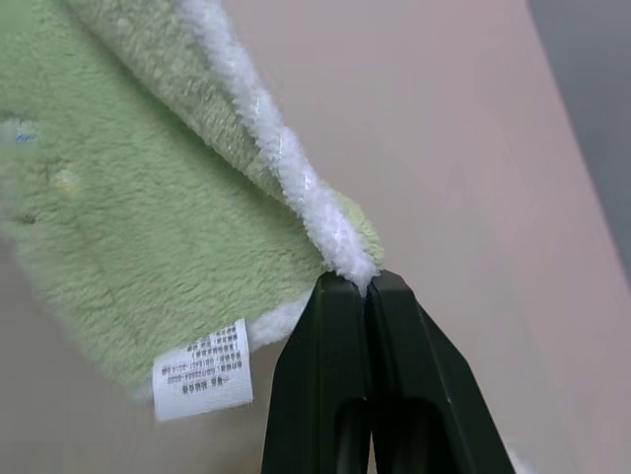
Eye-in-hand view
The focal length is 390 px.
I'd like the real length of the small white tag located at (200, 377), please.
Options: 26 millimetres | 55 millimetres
26 millimetres
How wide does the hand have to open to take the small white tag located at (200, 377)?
17 millimetres
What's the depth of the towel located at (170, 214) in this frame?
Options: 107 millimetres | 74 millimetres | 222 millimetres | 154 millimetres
107 millimetres
